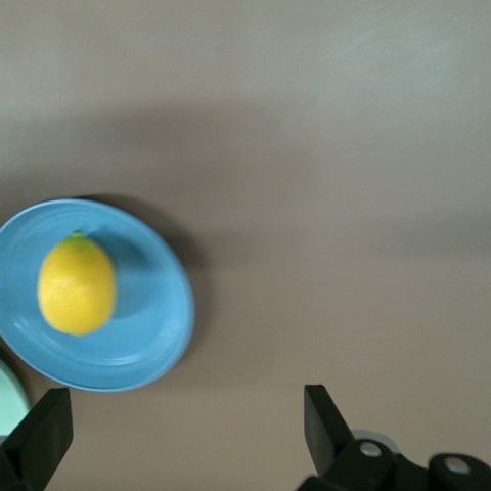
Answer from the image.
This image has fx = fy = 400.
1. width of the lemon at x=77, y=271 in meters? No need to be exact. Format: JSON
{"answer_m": 0.07}
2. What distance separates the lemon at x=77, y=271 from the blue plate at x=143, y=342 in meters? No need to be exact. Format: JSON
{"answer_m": 0.11}
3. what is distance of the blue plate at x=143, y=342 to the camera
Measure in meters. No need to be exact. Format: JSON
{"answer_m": 0.39}
